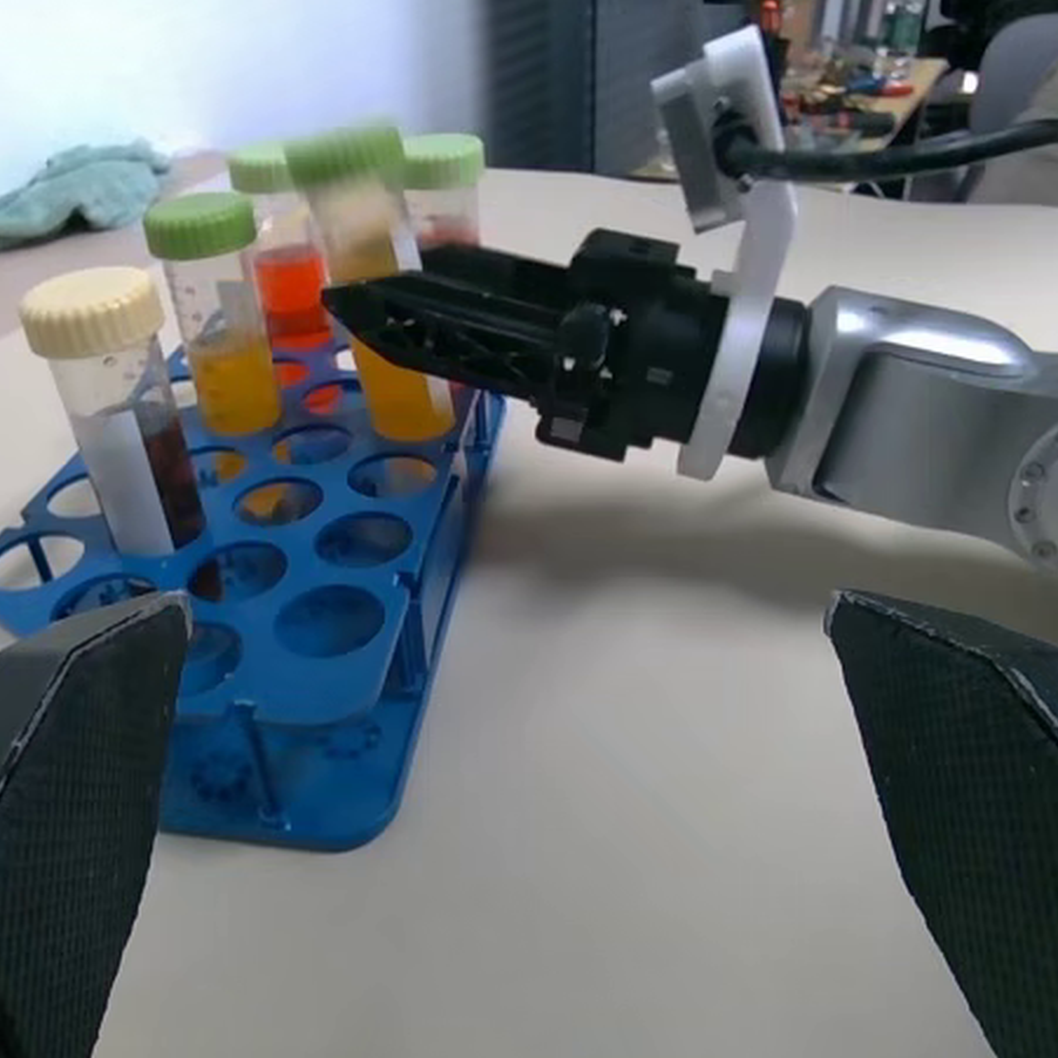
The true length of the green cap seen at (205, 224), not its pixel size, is 0.032 meters.
